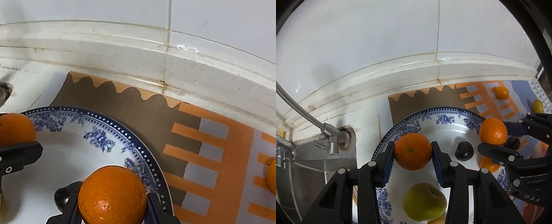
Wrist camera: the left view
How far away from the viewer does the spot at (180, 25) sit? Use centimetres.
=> 18.3 cm
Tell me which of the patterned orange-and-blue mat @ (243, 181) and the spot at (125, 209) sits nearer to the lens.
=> The spot at (125, 209)
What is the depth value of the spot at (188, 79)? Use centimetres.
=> 20.8 cm
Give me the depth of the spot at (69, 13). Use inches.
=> 8.4 in
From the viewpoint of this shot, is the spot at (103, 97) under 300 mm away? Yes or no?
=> Yes
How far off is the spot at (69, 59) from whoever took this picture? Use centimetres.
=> 25.1 cm
